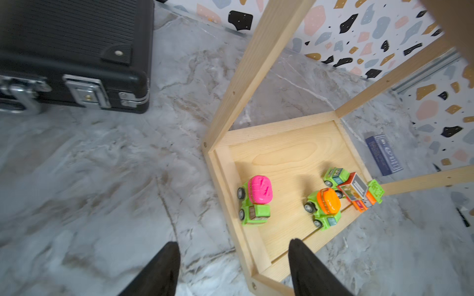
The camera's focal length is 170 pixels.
left or right of the jaws: the toy truck at x=255, y=192
Return JSON.
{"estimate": "right"}
How much reach is still needed along the approach axis to get level with the toy truck at x=255, y=192 (millimeters)? No need to be exact. Return JSON.
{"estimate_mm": 79}
